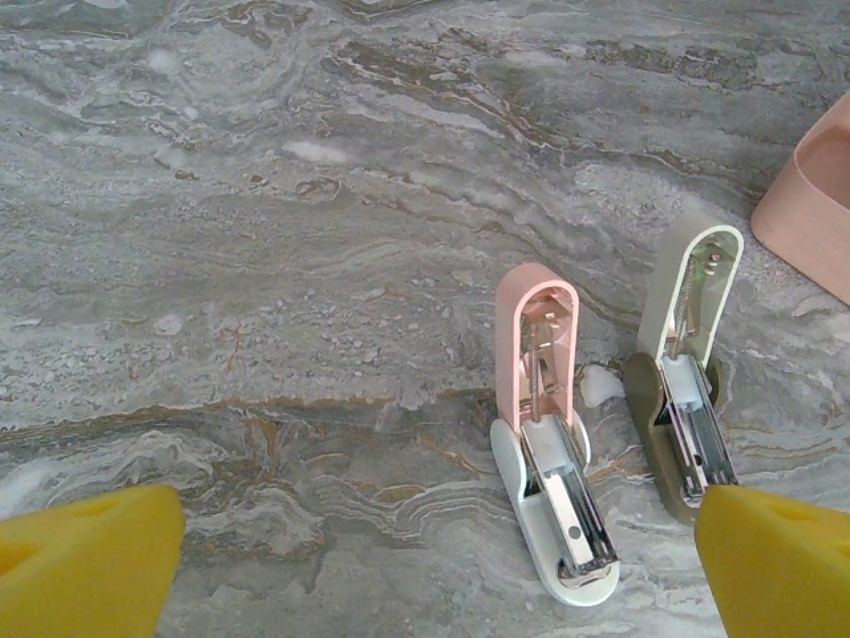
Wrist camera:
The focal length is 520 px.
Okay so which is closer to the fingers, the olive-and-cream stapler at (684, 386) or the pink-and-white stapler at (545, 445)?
The pink-and-white stapler
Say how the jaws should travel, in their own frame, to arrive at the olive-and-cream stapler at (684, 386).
9.4 cm right, 3.6 cm down, 10.0 cm forward
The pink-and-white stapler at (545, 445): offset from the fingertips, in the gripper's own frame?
3.7 cm right, 4.6 cm down, 7.6 cm forward
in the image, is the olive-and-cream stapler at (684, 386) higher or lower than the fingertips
Higher
